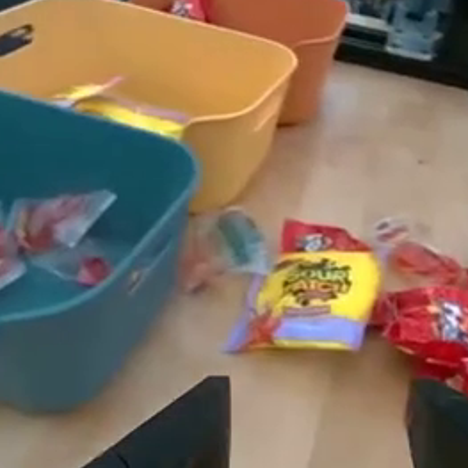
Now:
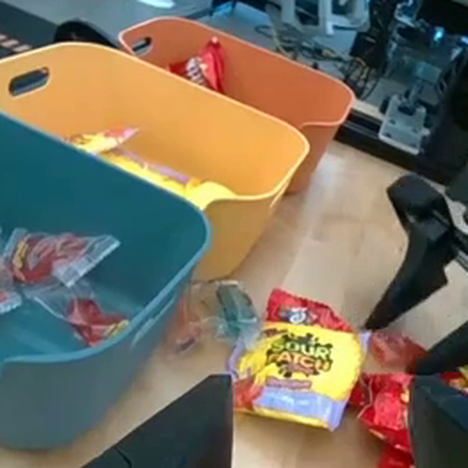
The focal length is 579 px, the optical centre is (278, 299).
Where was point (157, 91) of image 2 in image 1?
[140, 31]
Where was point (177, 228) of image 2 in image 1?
[167, 168]
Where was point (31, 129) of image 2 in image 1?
[1, 91]
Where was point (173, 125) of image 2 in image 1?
[161, 70]
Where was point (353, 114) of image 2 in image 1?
[354, 30]
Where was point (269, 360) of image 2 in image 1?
[285, 291]
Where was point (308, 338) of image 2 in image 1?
[324, 263]
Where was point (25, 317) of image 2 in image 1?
[34, 283]
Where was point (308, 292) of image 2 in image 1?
[322, 218]
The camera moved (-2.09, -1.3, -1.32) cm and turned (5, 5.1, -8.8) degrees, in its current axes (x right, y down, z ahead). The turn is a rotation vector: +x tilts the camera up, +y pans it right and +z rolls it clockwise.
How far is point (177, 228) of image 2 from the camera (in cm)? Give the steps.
Match in image 1: (167, 168)
Lens distortion: small
Corrected for the turn = (167, 168) rotated by (-5, -5.1, 8.8) degrees = (133, 199)
Parallax in x = 133 - 177 = -44 px
Pixels from centre = 133 - 278 = -145 px
Depth = (focal length × move right - pixels from centre × move ahead) / parallax = (579 × (-2.09) - (-145) × (-1.32)) / (-44) = (-1210.11 - 191.4) / (-44) = -1401.51 / (-44) = 31.9 cm
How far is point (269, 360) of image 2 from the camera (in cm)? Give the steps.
Match in image 1: (285, 291)
Lens distortion: small
Corrected for the turn = (285, 291) rotated by (-5, -5.1, 8.8) degrees = (231, 339)
Parallax in x = 231 - 269 = -38 px
Pixels from centre = 231 - 278 = -47 px
Depth = (focal length × move right - pixels from centre × move ahead) / parallax = (579 × (-2.09) - (-47) × (-1.32)) / (-38) = (-1210.11 - 62.04) / (-38) = -1272.15 / (-38) = 33.5 cm
